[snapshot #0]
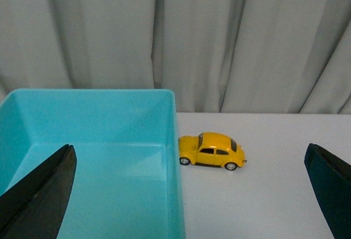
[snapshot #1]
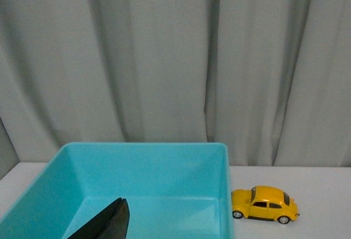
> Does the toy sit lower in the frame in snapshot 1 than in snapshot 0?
yes
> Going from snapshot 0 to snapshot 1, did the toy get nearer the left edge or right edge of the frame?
right edge
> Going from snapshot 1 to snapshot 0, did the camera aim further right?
yes
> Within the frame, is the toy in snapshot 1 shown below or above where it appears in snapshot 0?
below
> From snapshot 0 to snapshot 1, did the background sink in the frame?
yes
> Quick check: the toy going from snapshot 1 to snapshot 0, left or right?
left
